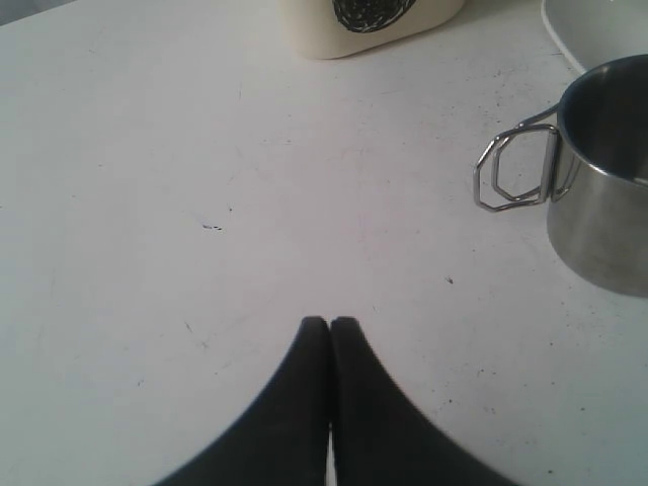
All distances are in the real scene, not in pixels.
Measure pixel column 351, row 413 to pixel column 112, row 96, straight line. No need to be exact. 0.44 meters or so.
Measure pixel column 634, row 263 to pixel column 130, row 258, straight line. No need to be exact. 0.27 meters or so.
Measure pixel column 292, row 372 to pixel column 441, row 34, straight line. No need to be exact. 0.37 meters or so.
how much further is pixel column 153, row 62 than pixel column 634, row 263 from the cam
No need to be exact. Around 0.26 meters deeper.
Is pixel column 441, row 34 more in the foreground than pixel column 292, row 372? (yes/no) No.
